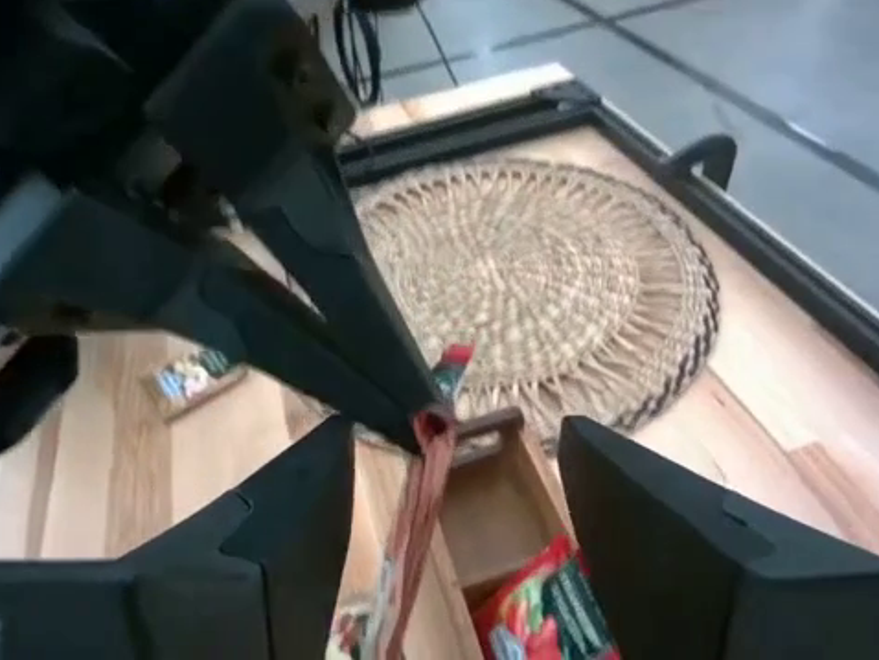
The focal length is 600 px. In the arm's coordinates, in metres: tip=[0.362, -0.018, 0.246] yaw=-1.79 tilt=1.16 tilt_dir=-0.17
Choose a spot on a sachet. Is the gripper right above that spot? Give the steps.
Sachet: pixel (418, 495)
Spot straight below the gripper: (460, 452)
Offset right in the image ≈ -0.009 m
Offset up in the image ≈ -0.006 m
Image right, in the arm's axes = (cos(yaw), sin(yaw)) = (cos(-1.79), sin(-1.79)) = (-0.217, -0.976)
Image up, in the arm's axes = (-sin(yaw), cos(yaw)) = (0.976, -0.217)
Move = offset right × image right + offset up × image up = -0.009 × (-0.217, -0.976) + (-0.006) × (0.976, -0.217) = (-0.004, 0.010) m
Target = tip + move = (0.362, -0.018) + (-0.004, 0.010) = (0.358, -0.008) m
Length of the move = √((-0.004)² + 0.010²) = 0.011 m
Lined up (within 0.02 m)? 0.011 < 0.02, so yes
